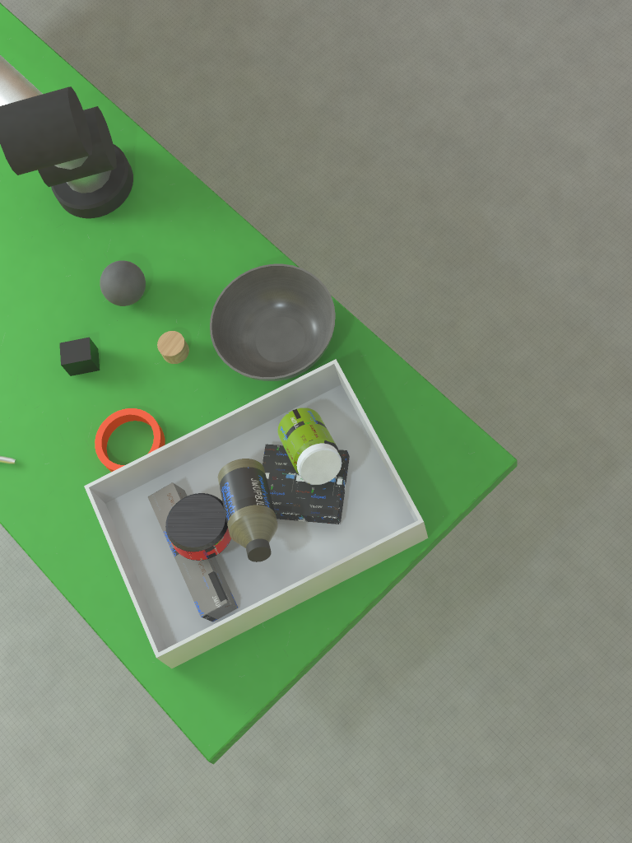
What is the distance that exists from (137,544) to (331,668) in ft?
2.30

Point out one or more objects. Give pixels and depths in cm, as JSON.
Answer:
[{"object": "box", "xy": [301, 493], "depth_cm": 168.9}]

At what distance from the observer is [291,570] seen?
5.511ft

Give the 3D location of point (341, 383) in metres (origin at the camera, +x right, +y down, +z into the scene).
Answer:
(0.035, -0.054, 1.761)

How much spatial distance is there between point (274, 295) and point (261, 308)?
0.03m

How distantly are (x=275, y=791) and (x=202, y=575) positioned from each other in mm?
754

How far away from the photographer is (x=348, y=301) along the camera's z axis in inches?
101.37

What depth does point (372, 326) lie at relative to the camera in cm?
254.6

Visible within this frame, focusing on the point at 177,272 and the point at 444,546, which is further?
the point at 444,546

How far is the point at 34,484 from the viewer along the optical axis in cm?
178.8

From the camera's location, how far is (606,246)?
252.9 centimetres

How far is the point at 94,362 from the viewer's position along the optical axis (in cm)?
181.5

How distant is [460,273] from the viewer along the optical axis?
2.56 metres

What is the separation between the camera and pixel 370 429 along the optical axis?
1.66 meters

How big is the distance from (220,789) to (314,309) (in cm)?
95.5

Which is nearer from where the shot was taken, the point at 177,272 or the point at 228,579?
the point at 228,579

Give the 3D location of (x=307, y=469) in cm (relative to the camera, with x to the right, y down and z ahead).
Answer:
(-1.1, 6.2, 162.1)

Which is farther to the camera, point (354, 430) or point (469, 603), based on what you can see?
point (469, 603)
